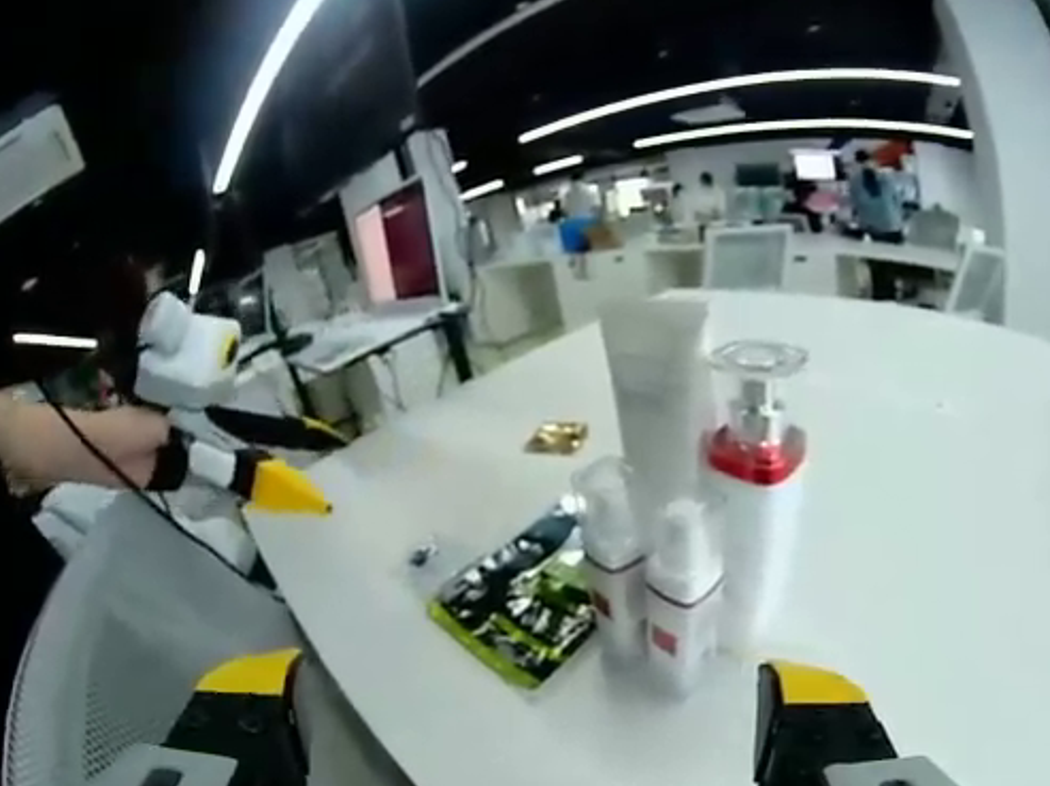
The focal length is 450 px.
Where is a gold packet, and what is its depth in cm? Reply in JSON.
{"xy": [554, 437], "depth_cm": 50.6}
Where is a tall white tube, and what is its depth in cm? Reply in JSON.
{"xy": [657, 405], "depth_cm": 18.9}
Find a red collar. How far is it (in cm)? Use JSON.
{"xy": [755, 459], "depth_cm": 15.9}
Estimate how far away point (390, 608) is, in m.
0.32
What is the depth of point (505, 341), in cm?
360.7
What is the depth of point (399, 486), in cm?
49.0
